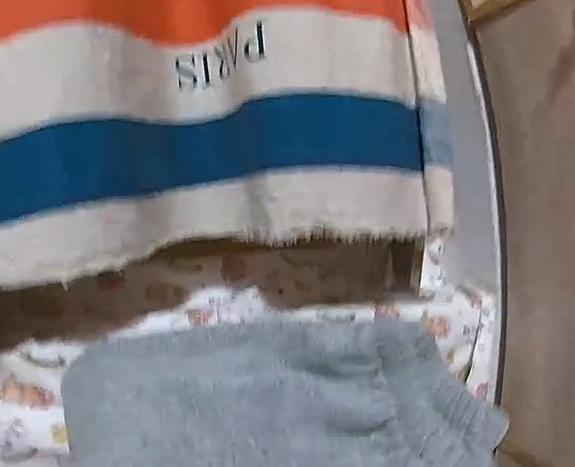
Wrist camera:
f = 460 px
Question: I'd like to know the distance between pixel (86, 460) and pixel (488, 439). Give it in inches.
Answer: 9.5 inches

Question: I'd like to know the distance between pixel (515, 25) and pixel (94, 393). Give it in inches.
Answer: 21.0 inches

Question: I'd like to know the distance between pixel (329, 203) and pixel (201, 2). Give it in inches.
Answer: 8.9 inches

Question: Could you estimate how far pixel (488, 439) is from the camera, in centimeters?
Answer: 24.6 centimeters

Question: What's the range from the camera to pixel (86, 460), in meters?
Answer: 0.210 meters

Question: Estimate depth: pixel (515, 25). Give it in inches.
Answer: 16.8 inches

